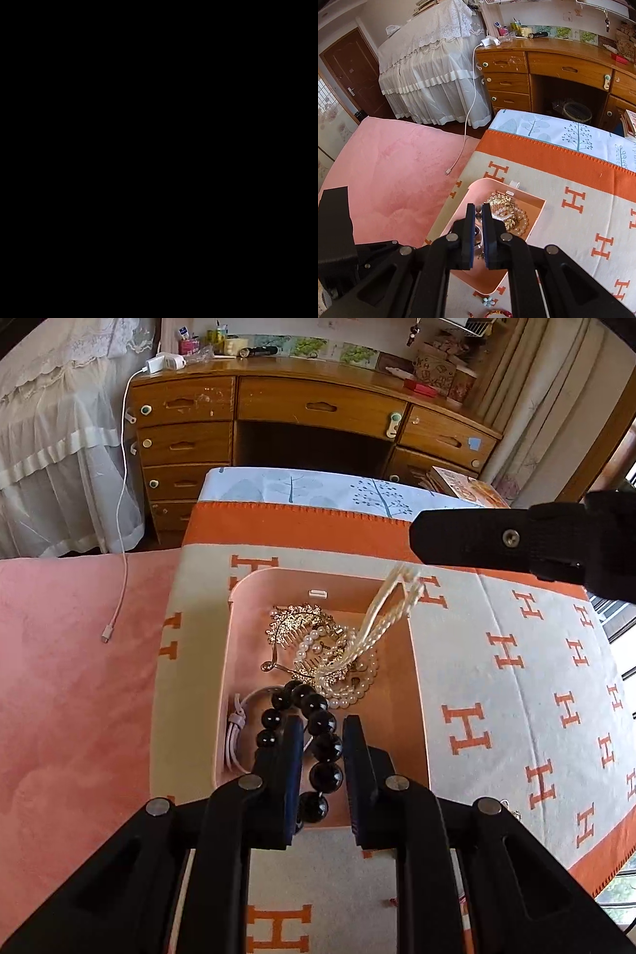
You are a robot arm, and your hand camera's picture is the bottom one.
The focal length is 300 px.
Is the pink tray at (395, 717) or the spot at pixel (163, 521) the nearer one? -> Should be the pink tray at (395, 717).
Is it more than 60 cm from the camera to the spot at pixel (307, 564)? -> No
